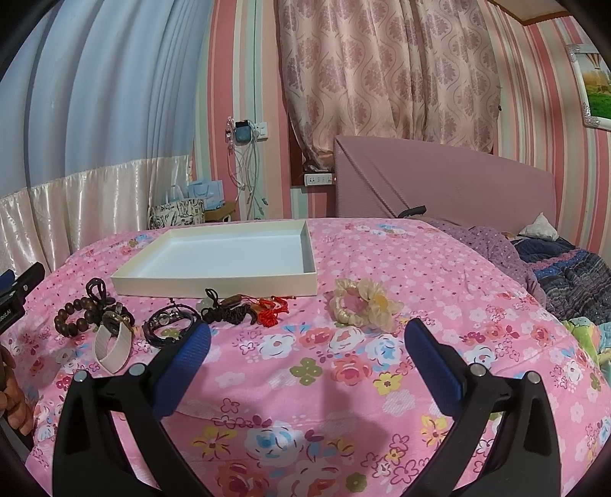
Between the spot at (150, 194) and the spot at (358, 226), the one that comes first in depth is the spot at (358, 226).
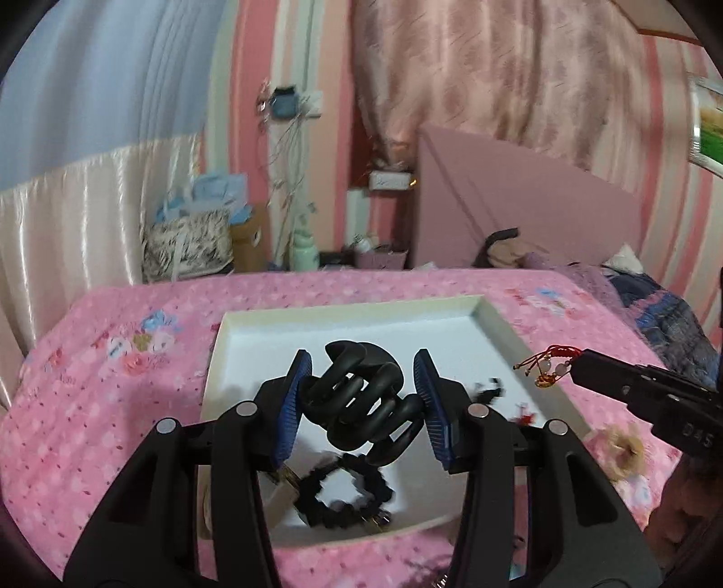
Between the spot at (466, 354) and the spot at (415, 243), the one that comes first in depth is the spot at (466, 354).
